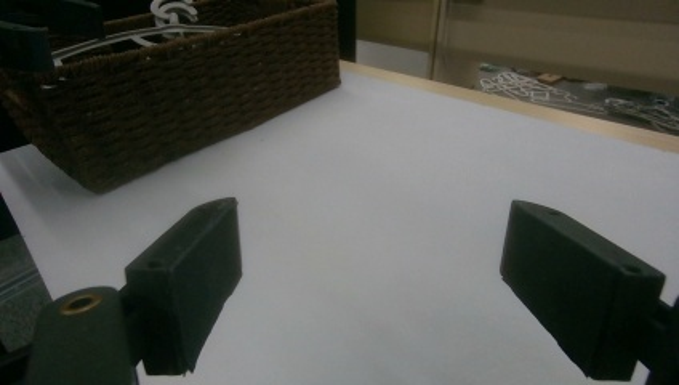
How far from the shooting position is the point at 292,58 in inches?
18.24

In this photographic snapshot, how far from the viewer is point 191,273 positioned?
71mm

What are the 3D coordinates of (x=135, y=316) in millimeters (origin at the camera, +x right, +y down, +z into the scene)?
(-38, 23, 64)

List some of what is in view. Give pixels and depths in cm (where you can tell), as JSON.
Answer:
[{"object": "basket", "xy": [184, 76], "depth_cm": 36.9}, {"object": "hangers", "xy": [160, 28]}]

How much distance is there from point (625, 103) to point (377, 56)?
4.417ft

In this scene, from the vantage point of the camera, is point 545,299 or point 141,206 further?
point 141,206

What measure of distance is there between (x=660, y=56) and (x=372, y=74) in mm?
1191

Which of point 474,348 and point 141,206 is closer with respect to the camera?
point 474,348

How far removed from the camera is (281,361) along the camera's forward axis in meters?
0.21

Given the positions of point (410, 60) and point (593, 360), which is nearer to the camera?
point (593, 360)

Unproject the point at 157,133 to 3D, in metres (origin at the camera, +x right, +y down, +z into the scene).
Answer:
(-0.193, -0.062, 0.369)

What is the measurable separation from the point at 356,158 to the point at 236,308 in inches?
8.13

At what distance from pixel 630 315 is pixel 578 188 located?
30.4 cm

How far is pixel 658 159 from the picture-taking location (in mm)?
348

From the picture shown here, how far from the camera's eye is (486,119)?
437 mm

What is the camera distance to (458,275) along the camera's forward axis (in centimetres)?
25.1

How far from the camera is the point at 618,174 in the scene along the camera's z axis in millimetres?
334

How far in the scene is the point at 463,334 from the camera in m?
0.21
